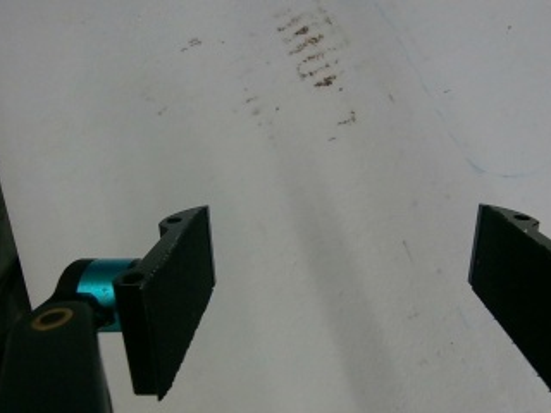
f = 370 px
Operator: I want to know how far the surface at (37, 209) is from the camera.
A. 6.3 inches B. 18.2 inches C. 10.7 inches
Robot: C
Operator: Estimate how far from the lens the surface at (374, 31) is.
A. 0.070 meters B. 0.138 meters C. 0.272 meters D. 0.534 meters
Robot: C
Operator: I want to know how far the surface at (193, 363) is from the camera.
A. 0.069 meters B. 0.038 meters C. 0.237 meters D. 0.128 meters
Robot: C
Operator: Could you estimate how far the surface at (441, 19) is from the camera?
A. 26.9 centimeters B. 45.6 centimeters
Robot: A
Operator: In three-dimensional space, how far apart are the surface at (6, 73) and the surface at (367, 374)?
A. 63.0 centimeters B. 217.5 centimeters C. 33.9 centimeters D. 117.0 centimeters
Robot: C
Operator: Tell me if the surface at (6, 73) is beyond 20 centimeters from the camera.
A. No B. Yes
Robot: B
